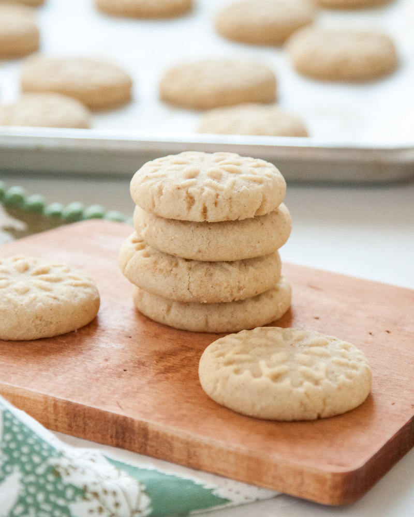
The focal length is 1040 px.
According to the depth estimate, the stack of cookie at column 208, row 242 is 40.3 centimeters from the camera.
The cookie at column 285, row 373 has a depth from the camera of 36.6 centimeters.
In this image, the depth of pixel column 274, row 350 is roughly 37.9 centimeters.
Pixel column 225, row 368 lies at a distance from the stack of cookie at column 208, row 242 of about 5.6 centimeters.
